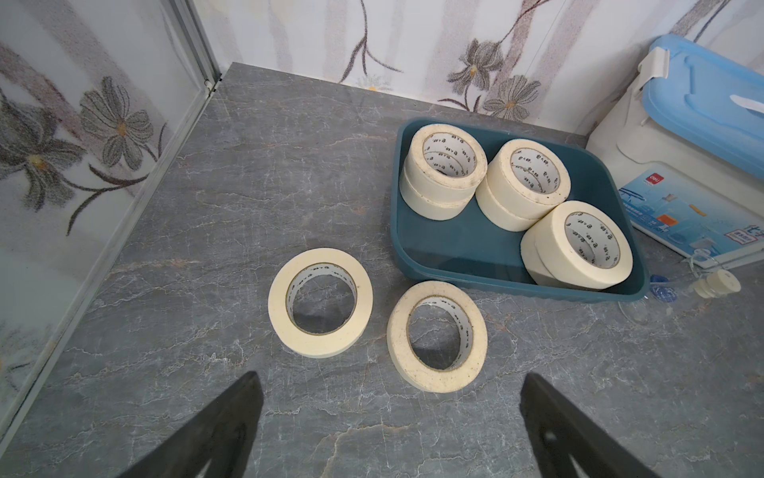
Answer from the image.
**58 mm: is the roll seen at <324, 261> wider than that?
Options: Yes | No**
Yes

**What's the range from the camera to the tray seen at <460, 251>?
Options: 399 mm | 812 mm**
399 mm

